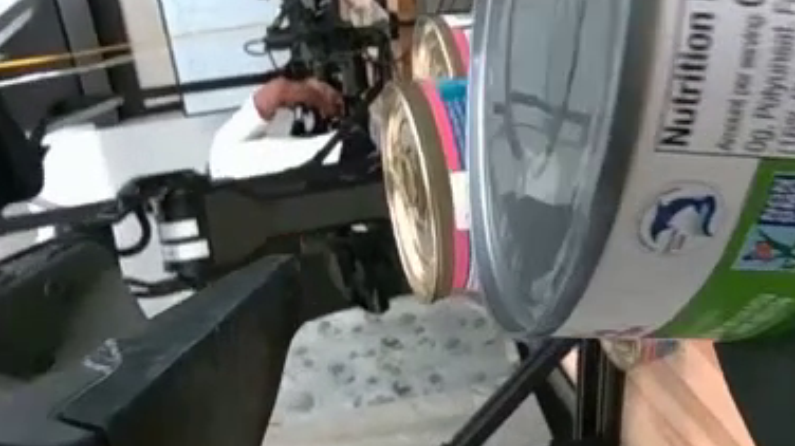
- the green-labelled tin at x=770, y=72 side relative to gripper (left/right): Right
